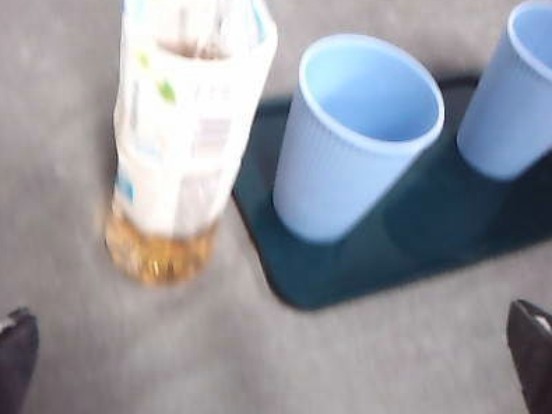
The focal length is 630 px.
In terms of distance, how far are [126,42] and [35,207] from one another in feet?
0.55

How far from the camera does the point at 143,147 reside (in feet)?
0.90

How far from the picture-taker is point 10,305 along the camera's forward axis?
1.116 ft

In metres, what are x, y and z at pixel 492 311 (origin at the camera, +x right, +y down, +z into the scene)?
(0.139, 0.066, 0.413)

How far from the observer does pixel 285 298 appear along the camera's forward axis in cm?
37.6

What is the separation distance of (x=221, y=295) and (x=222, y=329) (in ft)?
0.07

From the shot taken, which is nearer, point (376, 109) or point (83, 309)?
point (83, 309)

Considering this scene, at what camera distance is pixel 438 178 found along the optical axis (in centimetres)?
46.2

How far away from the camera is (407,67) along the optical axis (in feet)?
1.19

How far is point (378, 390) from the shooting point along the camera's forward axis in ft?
1.19

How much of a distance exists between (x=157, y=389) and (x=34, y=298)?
8.3 centimetres

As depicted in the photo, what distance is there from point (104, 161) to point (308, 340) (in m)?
0.17

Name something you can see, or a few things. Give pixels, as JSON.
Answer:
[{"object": "clear bottle", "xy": [187, 100]}]

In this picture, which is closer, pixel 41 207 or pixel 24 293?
pixel 24 293

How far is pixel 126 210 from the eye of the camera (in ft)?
1.05

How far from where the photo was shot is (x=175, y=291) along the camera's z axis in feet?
1.20

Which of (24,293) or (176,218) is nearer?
(176,218)

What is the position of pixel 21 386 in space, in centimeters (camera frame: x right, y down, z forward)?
(-4.6, 3.2, 11.8)
